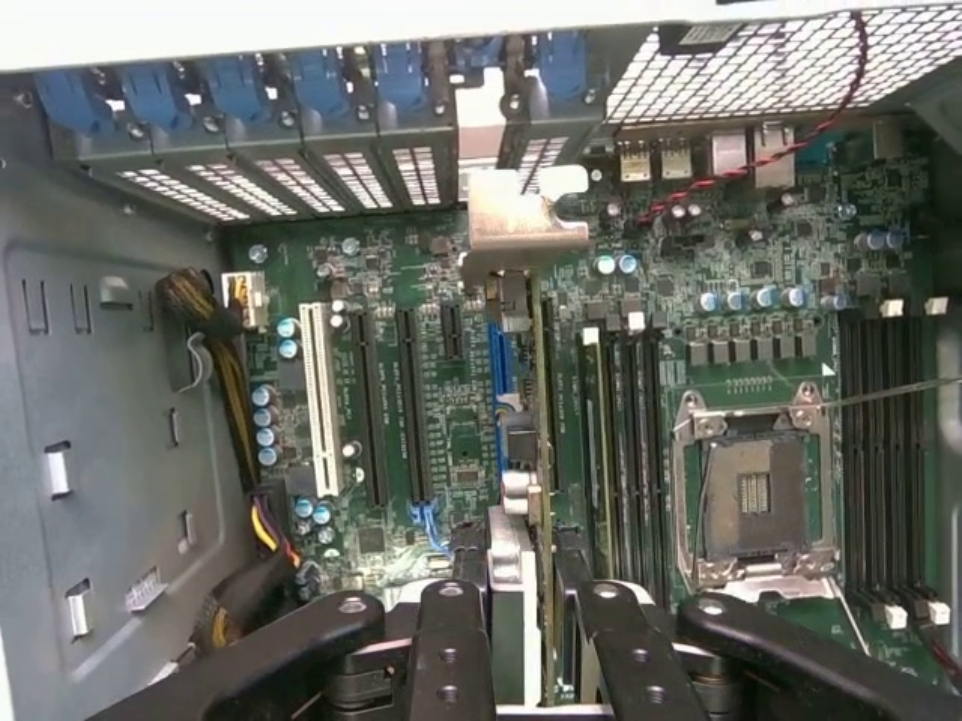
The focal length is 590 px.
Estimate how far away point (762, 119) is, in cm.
23.4
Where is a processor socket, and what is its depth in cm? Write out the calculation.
Position in the image: (753, 487)
Edge pixels: (673, 497), (832, 489)
Size in pixels = sqrt((832 - 673)**2 + (497 - 489)**2) = 159 px
Real size ~ 7.8 cm
Distance = focal length * real size / size in pixels = 590 * 7.8 / 159 = 28.9 cm
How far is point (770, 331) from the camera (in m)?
0.27
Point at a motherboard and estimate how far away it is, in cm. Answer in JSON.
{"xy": [720, 301], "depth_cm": 27.2}
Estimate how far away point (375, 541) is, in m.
0.28
